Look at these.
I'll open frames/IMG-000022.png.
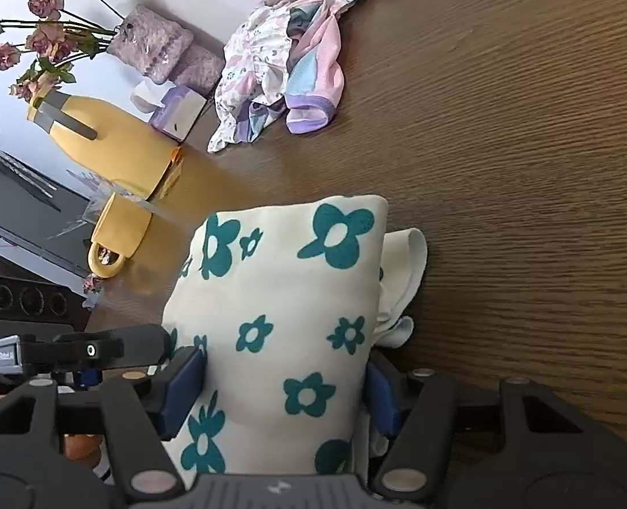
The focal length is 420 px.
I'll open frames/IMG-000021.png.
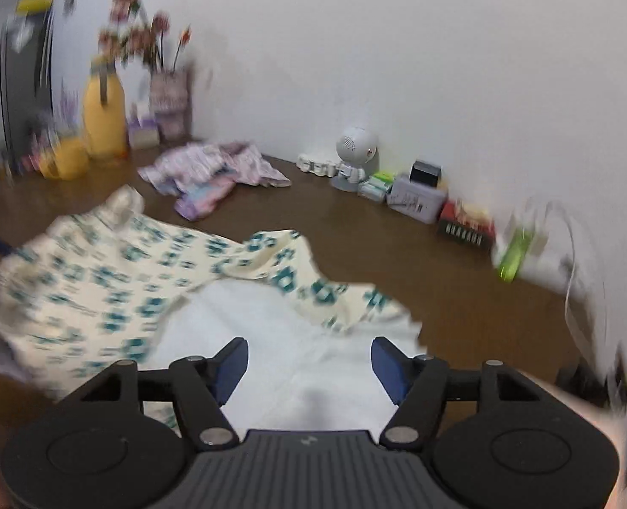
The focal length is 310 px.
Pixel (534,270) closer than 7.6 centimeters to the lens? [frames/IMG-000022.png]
no
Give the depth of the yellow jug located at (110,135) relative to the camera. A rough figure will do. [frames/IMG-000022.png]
The depth is 72 centimeters.
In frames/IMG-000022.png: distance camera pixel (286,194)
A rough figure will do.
Roughly 31 centimeters from the viewpoint.
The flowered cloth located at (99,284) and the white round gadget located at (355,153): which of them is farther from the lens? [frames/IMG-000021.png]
The white round gadget is deeper.
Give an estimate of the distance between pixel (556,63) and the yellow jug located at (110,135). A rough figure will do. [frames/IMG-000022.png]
Close to 76 centimeters.
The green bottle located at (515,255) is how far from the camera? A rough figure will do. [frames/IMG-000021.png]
Looks like 43 centimeters.
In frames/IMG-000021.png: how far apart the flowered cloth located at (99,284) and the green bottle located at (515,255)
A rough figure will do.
Looks like 60 centimeters.
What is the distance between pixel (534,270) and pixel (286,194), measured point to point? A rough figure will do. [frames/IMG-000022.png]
Looks like 21 centimeters.
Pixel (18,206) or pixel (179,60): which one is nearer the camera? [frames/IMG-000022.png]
pixel (179,60)
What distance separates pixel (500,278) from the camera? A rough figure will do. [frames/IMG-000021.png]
I'd estimate 45 centimeters.
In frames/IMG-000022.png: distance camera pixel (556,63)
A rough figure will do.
It's roughly 15 centimeters from the lens.
